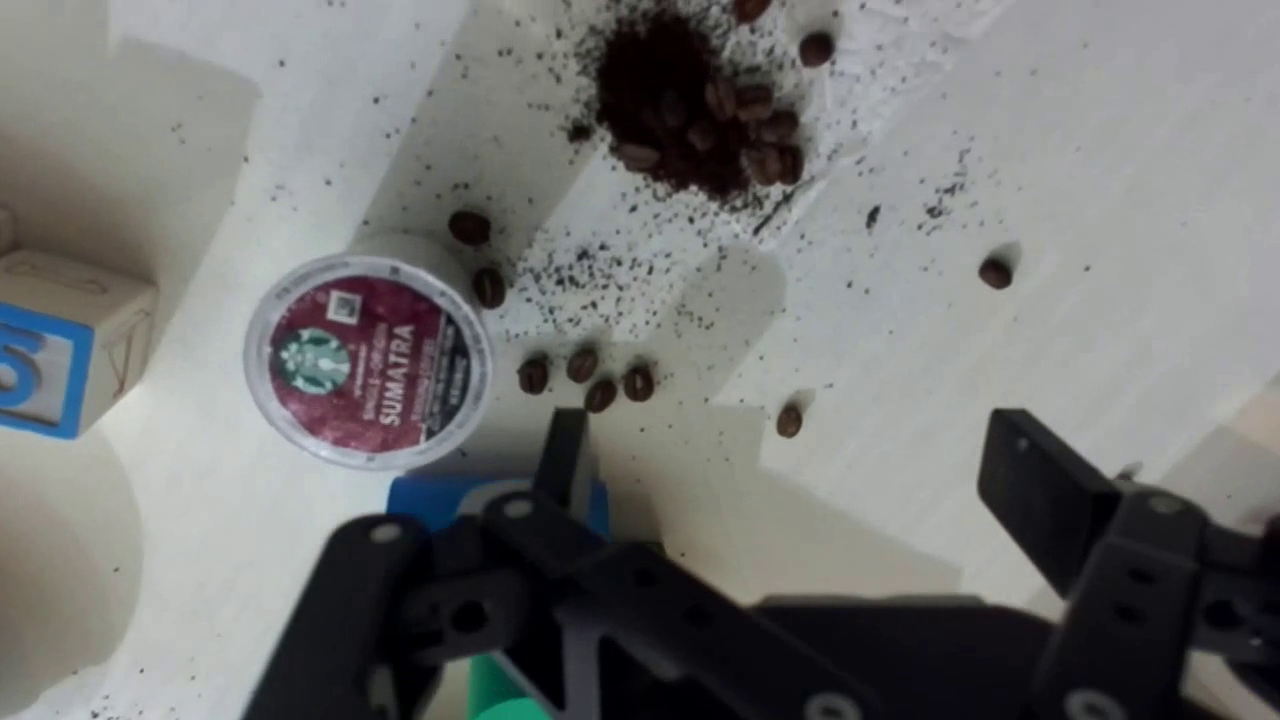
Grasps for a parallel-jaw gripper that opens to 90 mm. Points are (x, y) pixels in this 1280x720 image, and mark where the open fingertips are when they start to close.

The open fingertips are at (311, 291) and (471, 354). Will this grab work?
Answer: No

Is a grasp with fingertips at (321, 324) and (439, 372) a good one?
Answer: No

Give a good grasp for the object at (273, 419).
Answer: [[240, 258], [529, 380]]

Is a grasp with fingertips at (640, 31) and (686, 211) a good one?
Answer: Yes

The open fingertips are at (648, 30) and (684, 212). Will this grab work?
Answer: Yes

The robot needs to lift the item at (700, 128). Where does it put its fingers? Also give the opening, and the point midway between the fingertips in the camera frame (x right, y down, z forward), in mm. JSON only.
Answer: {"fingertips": [[663, 63], [668, 189]], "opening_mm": 30, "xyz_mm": [6, -59, 185]}

